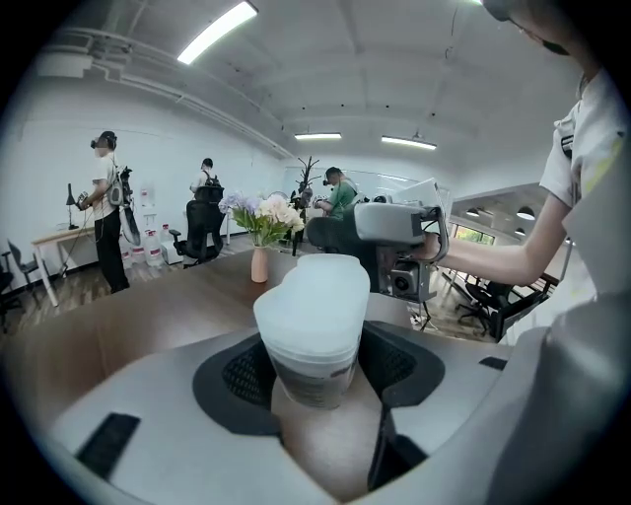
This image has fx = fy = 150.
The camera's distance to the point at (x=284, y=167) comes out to 4.70 meters.
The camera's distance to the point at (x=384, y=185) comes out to 3.92 meters.
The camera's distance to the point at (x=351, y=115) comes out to 2.80 meters.
